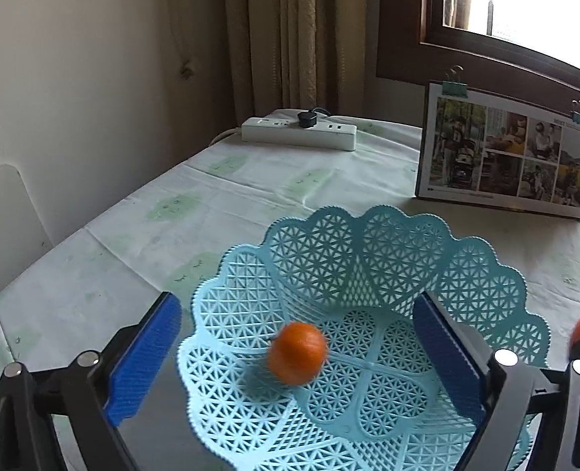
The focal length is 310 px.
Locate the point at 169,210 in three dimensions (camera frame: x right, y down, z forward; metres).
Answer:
(-0.139, -0.027, 0.334)

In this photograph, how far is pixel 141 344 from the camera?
0.274 feet

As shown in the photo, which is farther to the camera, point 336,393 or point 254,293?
point 254,293

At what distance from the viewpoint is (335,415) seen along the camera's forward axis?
6.41 inches

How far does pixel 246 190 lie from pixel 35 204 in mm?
469

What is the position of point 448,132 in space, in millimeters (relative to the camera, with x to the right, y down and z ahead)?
(187, -118, 308)

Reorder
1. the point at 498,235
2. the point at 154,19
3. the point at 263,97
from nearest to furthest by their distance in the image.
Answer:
the point at 498,235 → the point at 154,19 → the point at 263,97

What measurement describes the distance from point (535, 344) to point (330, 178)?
303 millimetres

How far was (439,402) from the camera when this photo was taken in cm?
15.8

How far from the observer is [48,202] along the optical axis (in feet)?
1.567

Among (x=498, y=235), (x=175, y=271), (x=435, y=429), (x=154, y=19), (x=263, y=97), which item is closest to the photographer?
(x=435, y=429)

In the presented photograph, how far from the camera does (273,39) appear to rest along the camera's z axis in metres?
0.646

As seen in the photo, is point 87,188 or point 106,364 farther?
point 87,188

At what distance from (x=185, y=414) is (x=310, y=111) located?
1.496 feet

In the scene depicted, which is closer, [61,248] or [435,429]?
[435,429]

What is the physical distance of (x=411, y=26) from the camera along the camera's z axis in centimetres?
59.5

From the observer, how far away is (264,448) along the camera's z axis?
12.9cm

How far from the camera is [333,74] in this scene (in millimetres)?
682

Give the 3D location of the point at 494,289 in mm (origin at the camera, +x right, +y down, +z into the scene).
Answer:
(143, 41, 178)

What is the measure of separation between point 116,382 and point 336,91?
77.7 centimetres

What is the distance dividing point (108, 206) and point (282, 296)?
58.5 centimetres

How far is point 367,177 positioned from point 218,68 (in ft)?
1.937

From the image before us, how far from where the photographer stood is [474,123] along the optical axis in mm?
296
